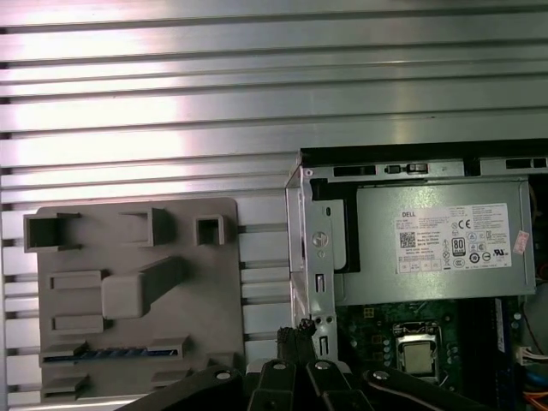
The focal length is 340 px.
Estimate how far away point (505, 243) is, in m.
0.223
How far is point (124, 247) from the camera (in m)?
0.367
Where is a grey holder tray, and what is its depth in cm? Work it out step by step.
Position in the image: (219, 290)
Opposite edges: (39, 305), (240, 290)
Apparent size = √((240 − 39)² + (305 − 290)²) = 202 px
Real size ≈ 21.9 cm
Depth = focal length × real size ÷ apparent size = 340 × 21.9 ÷ 202 = 36.9 cm
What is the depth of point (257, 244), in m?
0.377
